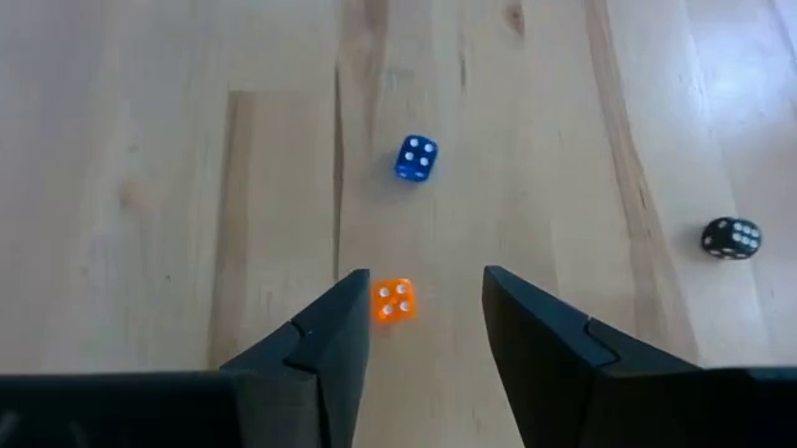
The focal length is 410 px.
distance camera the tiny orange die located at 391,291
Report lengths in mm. I'd estimate 147 millimeters.
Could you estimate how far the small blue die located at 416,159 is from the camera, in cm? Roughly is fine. It's about 15 centimeters away.
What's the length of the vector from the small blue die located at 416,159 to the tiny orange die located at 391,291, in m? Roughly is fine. Close to 0.05 meters.
